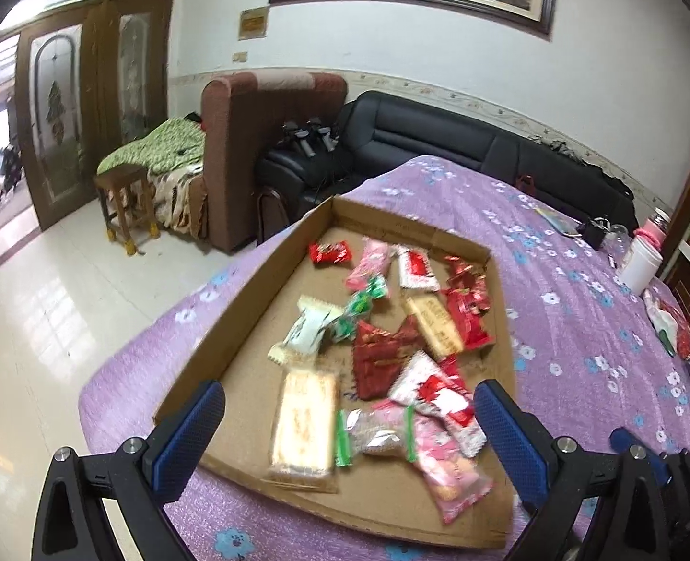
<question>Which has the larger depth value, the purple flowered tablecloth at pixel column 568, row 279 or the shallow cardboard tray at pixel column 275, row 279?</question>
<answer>the purple flowered tablecloth</answer>
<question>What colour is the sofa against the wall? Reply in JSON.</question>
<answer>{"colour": "black"}</answer>
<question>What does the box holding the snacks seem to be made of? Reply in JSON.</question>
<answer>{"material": "cardboard"}</answer>
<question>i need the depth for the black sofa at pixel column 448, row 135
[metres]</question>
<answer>1.370 meters</answer>
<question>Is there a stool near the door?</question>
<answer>Yes, there is a small stool near the door.</answer>
